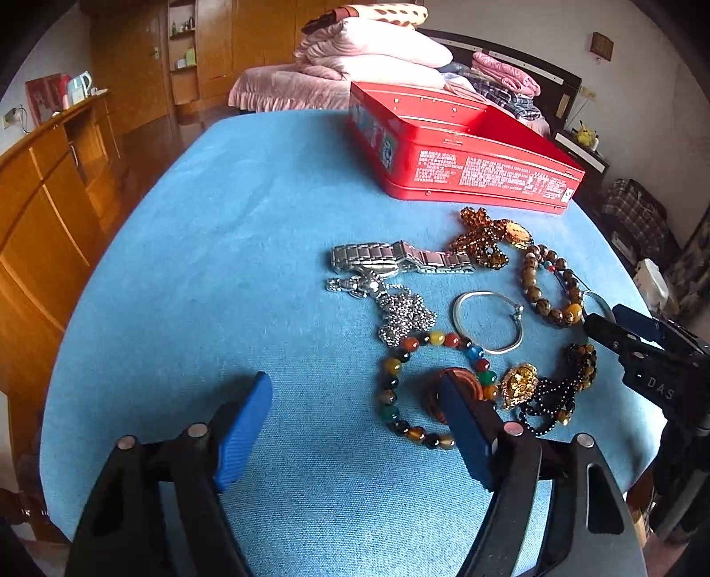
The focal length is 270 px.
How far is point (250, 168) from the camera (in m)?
0.237
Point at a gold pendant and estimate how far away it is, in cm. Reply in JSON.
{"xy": [518, 383], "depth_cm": 12.3}
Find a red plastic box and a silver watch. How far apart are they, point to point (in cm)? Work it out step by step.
Red plastic box: at (432, 145), depth ~ 17.7 cm
Silver watch: at (383, 259), depth ~ 16.3 cm
Difference in the image plane ~ 10.3 cm
Depth difference = 17.7 - 16.3 = 1.4 cm
Straight-line distance = sqrt(difference in the image plane**2 + depth difference**2) = sqrt(10.3**2 + 1.4**2) = 10.4 cm
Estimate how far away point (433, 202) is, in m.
0.222
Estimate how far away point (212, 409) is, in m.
0.108
